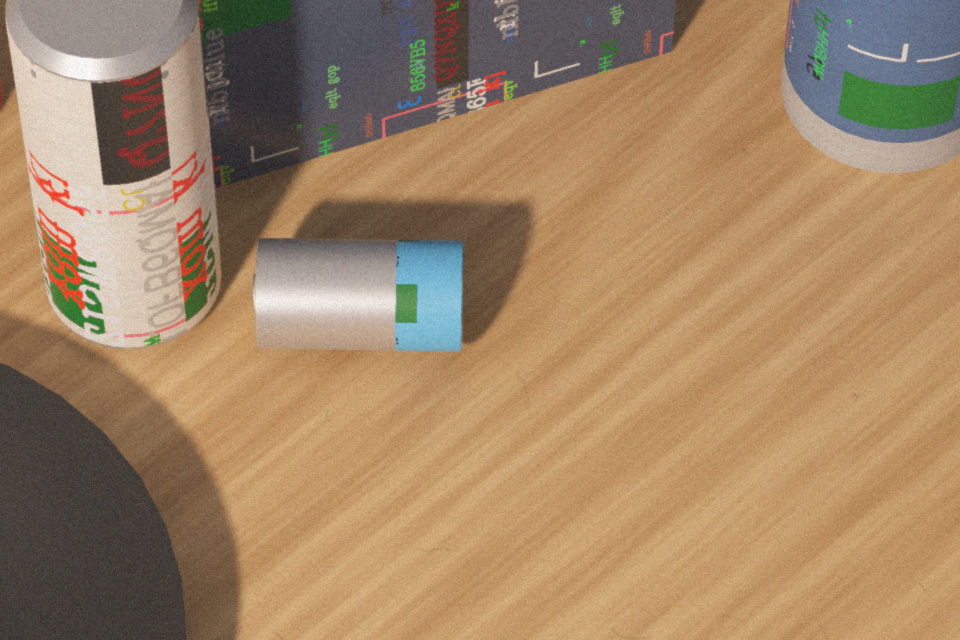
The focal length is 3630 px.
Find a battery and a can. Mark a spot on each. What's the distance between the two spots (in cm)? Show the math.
Battery: pixel (358, 294), depth ≈ 106.4 cm
Can: pixel (119, 163), depth ≈ 101.1 cm
Difference across the image ≈ 7.4 cm
Depth difference = 106.4 - 101.1 = 5.3 cm
Straight-line distance = √(difference across the image² + depth difference²) = √(7.4² + 5.3²) = 9.1 cm
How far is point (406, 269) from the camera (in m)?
1.066
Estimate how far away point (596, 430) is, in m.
1.073
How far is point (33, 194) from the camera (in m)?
1.050
